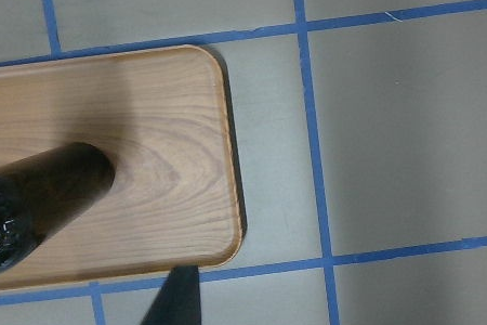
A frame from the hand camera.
Operator: To grab the bottle, do I steer left or right?
A: left
B: right
Robot: A
Operator: What forward distance along the gripper's axis separates the fingertips from the bottle?
A: 8.4 cm
B: 3.9 cm
C: 1.8 cm
D: 18.0 cm
Robot: D
